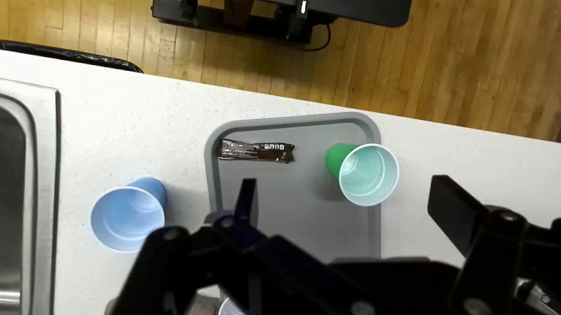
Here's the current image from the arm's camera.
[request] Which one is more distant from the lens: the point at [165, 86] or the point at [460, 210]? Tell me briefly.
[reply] Probably the point at [165, 86].
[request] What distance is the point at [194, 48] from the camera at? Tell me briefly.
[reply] 129.2 cm, roughly.
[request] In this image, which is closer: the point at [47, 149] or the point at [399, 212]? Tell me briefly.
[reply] the point at [47, 149]
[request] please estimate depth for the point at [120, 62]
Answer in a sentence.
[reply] I'd estimate 79.5 cm.
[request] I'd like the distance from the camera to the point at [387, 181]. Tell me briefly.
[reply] 49.6 cm or so.
